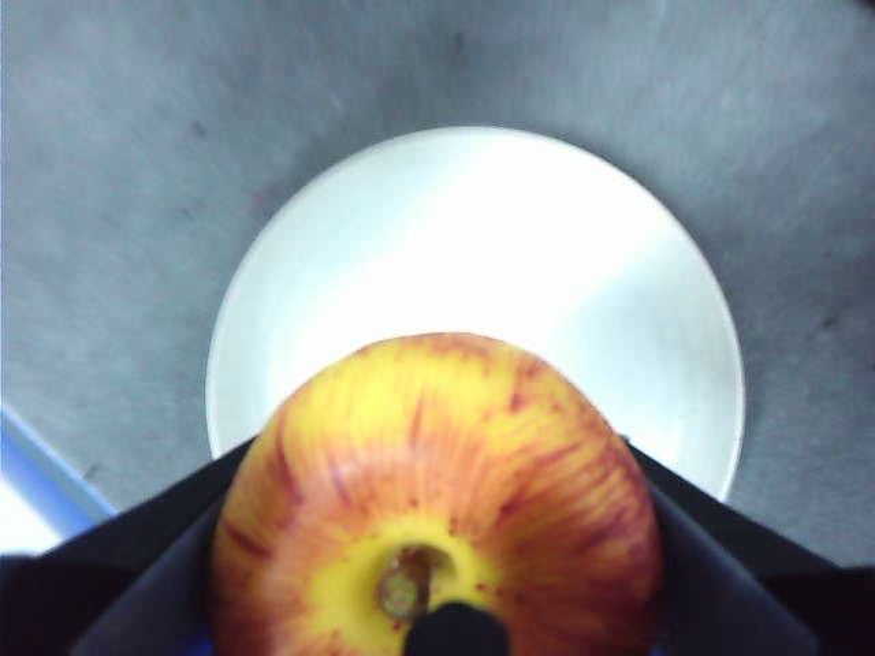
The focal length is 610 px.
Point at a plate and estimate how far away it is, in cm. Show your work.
Pixel: (499, 233)
Opposite edges: (231, 281), (732, 323)
Span in pixels = √((732 − 231)² + (323 − 281)²) = 503 px
Actual span ≈ 19.5 cm
Distance from the camera = focal length × actual span / span in pixels = 610 × 19.5 / 503 = 23.6 cm
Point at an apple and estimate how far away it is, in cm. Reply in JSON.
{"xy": [435, 472], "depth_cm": 8.2}
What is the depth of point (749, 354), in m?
0.249
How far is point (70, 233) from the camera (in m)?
0.279
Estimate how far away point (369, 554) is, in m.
0.083
